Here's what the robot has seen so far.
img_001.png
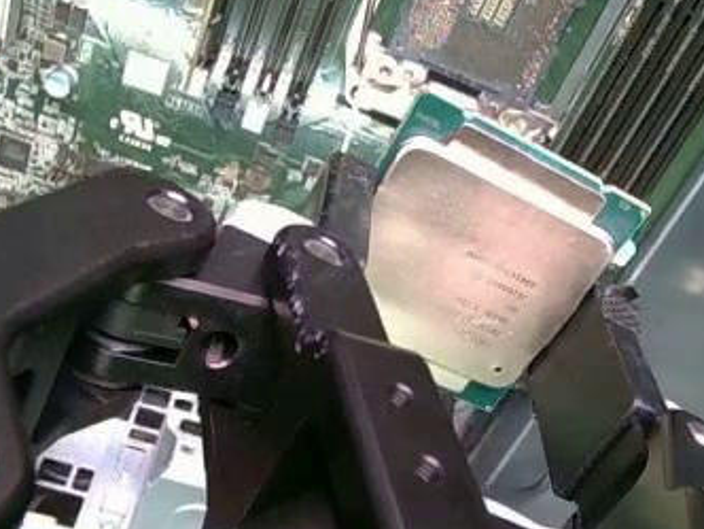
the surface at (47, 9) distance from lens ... 27.4 cm
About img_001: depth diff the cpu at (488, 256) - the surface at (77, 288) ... 6.2 cm
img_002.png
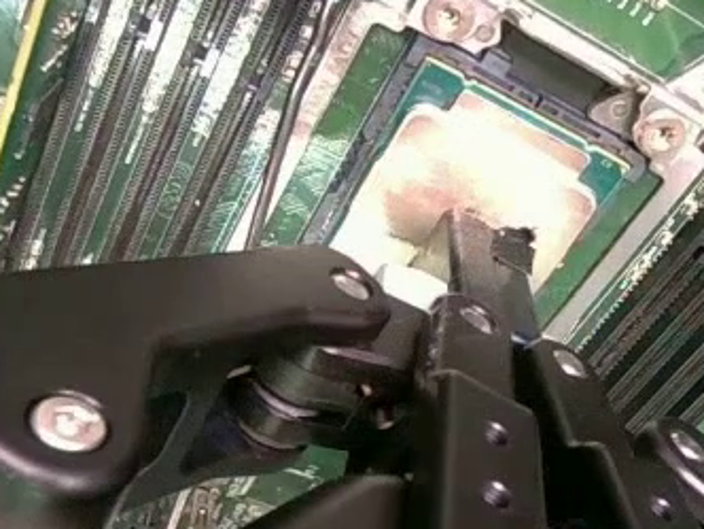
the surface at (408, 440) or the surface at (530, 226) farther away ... the surface at (530, 226)
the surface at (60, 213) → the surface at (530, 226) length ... 9.2 cm
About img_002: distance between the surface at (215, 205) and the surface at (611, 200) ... 7.9 cm
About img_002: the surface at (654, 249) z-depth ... 17.5 cm
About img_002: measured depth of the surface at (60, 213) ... 17.0 cm
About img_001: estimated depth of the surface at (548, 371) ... 15.2 cm
